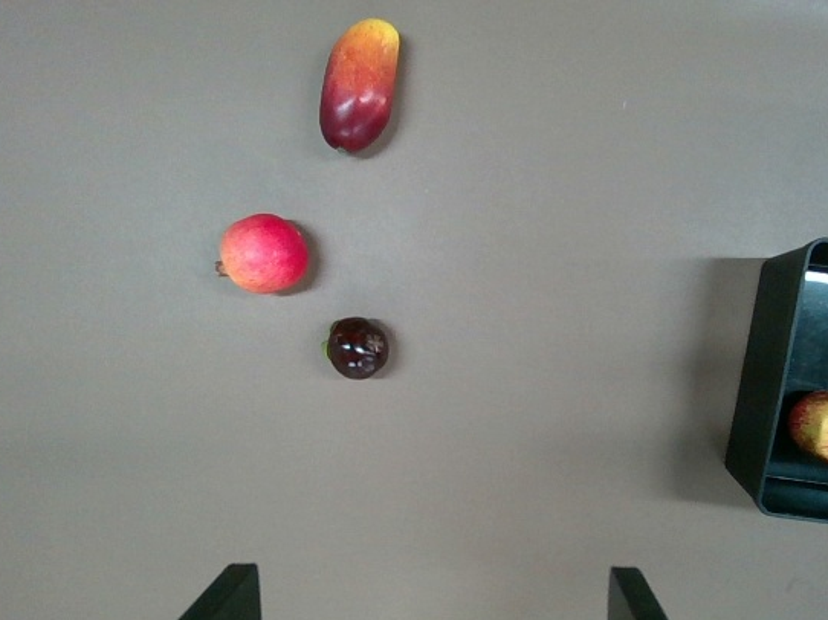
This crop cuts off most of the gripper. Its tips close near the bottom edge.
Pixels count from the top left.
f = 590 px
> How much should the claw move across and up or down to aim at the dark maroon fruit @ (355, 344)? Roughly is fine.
left: 0.10 meters, then up: 0.05 meters
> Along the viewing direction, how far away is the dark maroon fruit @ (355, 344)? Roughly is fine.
0.56 meters
